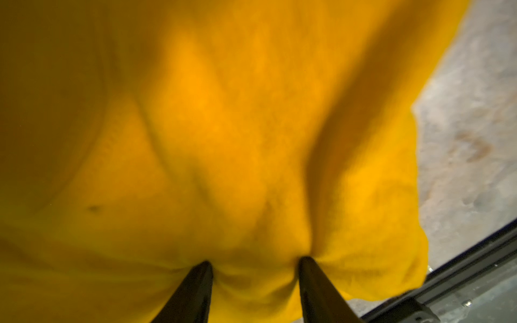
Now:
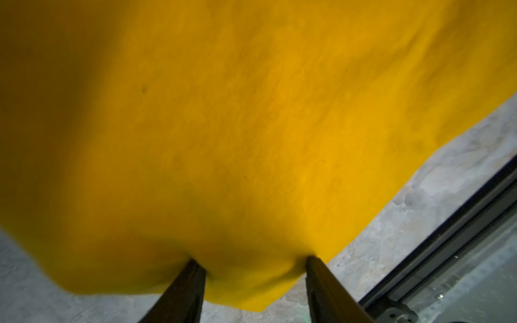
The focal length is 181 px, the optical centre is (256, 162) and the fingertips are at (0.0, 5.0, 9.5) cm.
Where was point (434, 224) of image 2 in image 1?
[491, 230]
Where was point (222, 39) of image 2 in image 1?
out of view
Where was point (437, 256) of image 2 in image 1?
[478, 263]
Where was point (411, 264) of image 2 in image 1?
[451, 270]
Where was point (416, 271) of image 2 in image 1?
[451, 277]
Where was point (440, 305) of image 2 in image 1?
[462, 311]
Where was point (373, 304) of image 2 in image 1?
[399, 305]
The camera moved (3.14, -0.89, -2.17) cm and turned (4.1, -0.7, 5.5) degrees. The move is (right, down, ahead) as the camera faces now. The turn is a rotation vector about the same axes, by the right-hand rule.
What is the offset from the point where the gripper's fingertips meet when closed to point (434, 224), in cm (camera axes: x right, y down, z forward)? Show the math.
Match in image 1: (491, 230)
Lens distortion: small
With the camera's turn undone = (491, 230) rotated by (-4.1, 0.7, -5.5) degrees = (510, 222)
Parallax in x = 510 - 434 = 76 px
Pixels from centre = 510 - 256 = 254 px
Depth = (focal length × move right - pixels from centre × move ahead) / parallax = (181 × 3.14 - 254 × (-2.17)) / 76 = (568.34 - (-551.18)) / 76 = 1119.52 / 76 = 14.7 cm
Right of the camera ≈ 14.6 cm
Down from the camera ≈ 4.8 cm
Offset = (right, down, depth) - fingertips = (14.6, 4.8, 14.7) - (0.0, 5.0, 9.5) = (14.6, -0.2, 5.2) cm
If I closed now, would that point be between the fingertips? no
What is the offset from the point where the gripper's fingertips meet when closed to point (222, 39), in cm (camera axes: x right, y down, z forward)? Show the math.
Match in image 1: out of view, so can't triangulate
Depth ≈ 5.8 cm
Right of the camera ≈ -1.1 cm
Down from the camera ≈ -3.7 cm
Offset = (right, down, depth) - fingertips = (-1.1, -3.7, 5.8) - (0.0, 5.0, 9.5) = (-1.1, -8.7, -3.7) cm
If I closed now, would that point be between the fingertips? no
